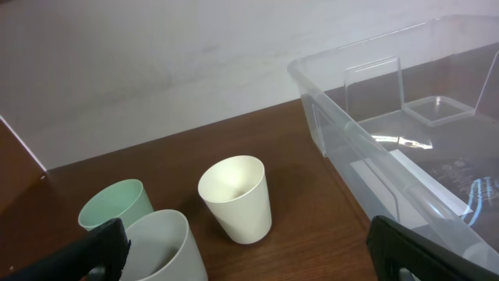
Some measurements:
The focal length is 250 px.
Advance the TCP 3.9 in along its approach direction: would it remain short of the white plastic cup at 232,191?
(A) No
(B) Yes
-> (B) Yes
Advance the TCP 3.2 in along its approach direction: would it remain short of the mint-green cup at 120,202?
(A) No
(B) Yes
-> (B) Yes
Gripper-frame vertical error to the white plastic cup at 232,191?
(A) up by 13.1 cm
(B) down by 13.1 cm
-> (B) down by 13.1 cm
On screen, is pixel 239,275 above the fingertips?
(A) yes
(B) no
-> (B) no
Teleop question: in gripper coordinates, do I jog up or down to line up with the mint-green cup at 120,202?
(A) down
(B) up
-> (A) down
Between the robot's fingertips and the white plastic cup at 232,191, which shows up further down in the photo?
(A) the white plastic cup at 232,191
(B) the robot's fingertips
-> (B) the robot's fingertips
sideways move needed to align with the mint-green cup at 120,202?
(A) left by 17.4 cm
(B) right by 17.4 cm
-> (A) left by 17.4 cm
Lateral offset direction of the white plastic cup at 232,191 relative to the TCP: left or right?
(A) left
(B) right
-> (A) left
